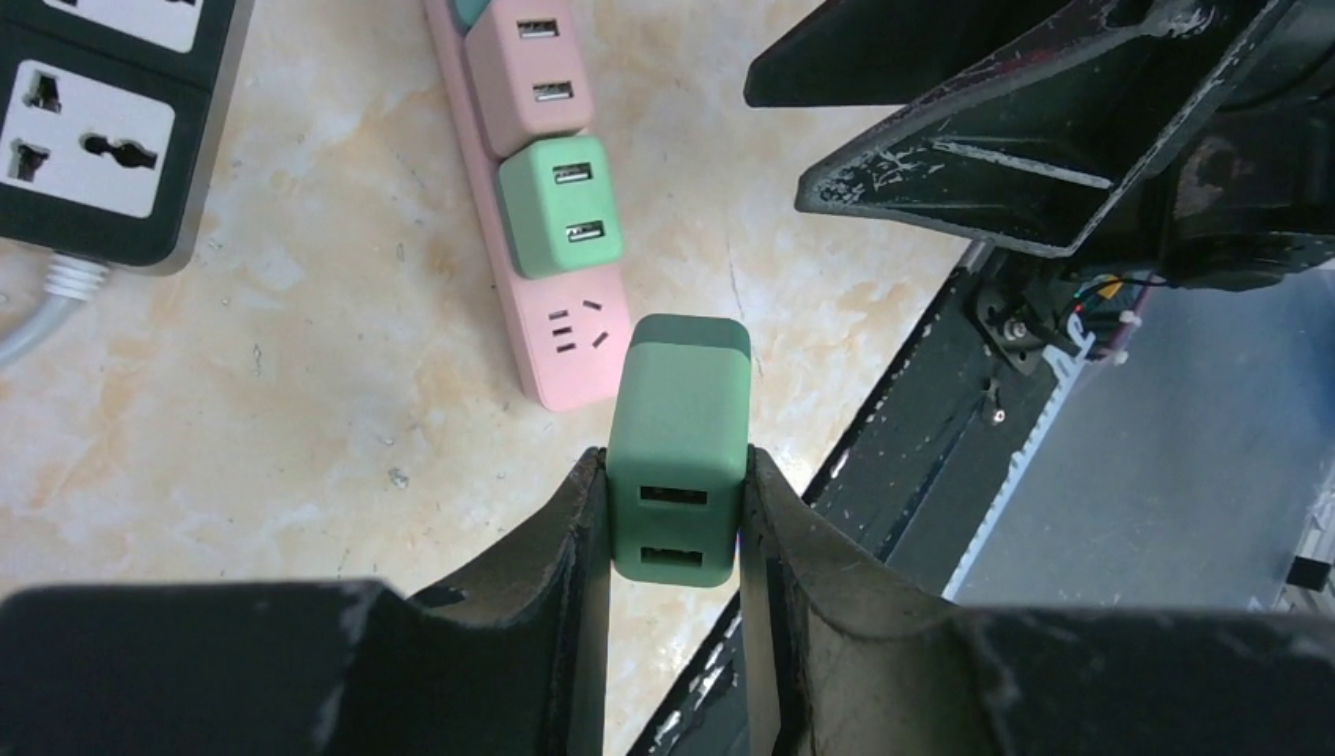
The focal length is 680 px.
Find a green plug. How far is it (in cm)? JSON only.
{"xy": [684, 400], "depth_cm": 12.9}
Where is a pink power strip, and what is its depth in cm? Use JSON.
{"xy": [567, 314], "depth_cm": 25.9}
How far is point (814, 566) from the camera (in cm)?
8.5
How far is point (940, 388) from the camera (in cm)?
39.6
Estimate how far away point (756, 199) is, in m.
0.329
